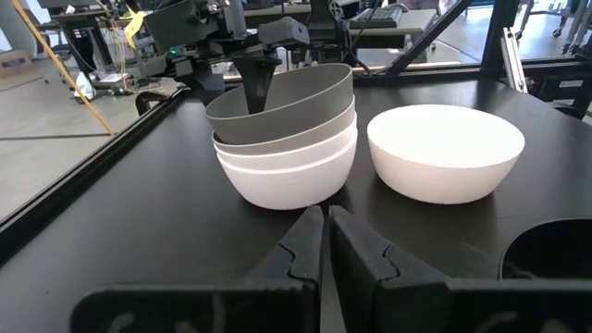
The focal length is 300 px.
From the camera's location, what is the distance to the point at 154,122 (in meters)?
0.59

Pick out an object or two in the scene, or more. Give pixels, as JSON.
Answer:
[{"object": "grey bowl", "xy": [281, 102]}]

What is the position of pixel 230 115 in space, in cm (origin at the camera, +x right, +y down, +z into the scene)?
(-7.7, -6.2, 34.1)

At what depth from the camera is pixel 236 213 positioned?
33.1 centimetres

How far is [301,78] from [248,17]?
3.199ft

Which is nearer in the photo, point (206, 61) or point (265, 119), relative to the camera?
point (265, 119)

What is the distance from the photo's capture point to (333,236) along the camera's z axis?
91mm

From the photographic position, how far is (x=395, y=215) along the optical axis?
305 millimetres

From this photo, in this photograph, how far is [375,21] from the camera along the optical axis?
101.6 centimetres

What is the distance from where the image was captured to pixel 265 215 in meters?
0.32

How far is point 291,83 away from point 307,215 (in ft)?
0.97

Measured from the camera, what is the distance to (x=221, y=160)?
29.4 cm

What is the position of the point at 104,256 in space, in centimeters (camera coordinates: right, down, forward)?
(-18.9, 8.5, 29.0)

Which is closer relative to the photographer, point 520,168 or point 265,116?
point 265,116

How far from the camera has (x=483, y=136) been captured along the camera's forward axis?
13.66 inches

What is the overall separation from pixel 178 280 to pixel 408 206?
9.20 inches

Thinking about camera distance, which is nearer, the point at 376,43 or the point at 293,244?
the point at 293,244

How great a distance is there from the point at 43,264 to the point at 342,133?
314 mm
